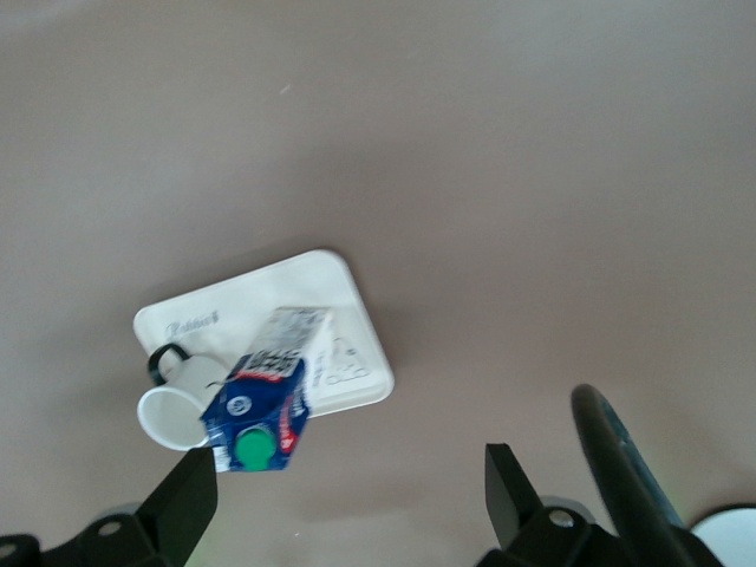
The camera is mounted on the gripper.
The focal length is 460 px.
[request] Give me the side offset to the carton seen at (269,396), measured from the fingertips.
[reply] left by 8.8cm
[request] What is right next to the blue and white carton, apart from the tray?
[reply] A white mug with a black handle is right next to the carton.
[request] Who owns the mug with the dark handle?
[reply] Can't tell from the photo.
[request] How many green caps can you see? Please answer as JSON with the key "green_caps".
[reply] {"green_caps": 1}
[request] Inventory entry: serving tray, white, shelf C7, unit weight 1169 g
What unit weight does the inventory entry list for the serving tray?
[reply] 1169 g
